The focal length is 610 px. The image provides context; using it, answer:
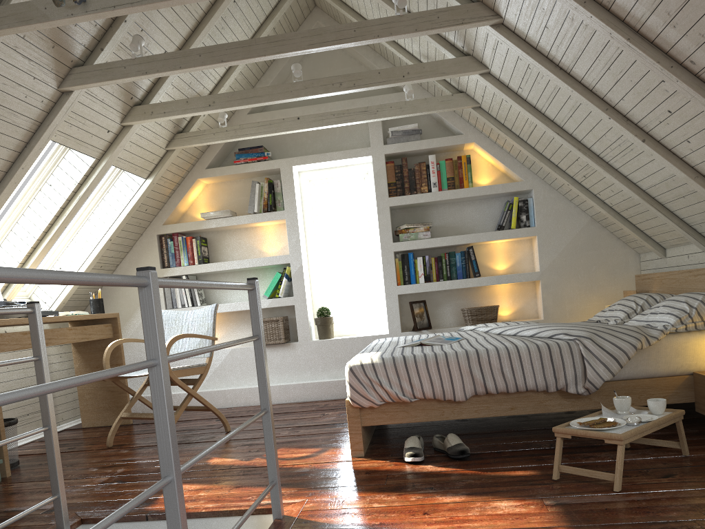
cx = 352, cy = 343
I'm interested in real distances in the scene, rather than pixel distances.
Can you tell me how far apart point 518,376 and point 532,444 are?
13.0 inches

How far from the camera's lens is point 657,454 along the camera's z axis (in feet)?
7.76

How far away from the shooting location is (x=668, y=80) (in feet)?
6.94

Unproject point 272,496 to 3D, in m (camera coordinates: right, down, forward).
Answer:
(-0.27, 0.52, 2.07)

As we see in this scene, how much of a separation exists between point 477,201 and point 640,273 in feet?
4.18

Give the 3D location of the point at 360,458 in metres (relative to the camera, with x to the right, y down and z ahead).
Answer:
(0.04, 0.52, 2.76)

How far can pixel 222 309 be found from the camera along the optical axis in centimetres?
470

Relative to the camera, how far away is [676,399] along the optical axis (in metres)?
2.61

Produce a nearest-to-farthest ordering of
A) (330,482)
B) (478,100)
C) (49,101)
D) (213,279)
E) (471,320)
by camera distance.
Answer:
(330,482) → (49,101) → (478,100) → (471,320) → (213,279)

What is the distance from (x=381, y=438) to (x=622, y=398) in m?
1.21

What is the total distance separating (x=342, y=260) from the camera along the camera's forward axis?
4.92 metres

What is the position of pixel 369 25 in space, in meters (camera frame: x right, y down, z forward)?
(0.08, -1.42, 2.72)

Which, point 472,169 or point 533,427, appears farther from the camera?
point 472,169

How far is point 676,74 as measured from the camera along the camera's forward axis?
6.79 ft

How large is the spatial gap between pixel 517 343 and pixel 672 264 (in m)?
1.67

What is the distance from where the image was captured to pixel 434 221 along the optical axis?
15.2 ft

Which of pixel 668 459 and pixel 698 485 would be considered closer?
pixel 698 485

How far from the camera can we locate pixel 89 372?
437 centimetres

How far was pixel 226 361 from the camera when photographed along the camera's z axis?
4732 millimetres

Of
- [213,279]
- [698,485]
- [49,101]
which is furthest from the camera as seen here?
[213,279]

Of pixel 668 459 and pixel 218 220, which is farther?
pixel 218 220

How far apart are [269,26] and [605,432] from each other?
342cm

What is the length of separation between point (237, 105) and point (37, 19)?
1264 millimetres
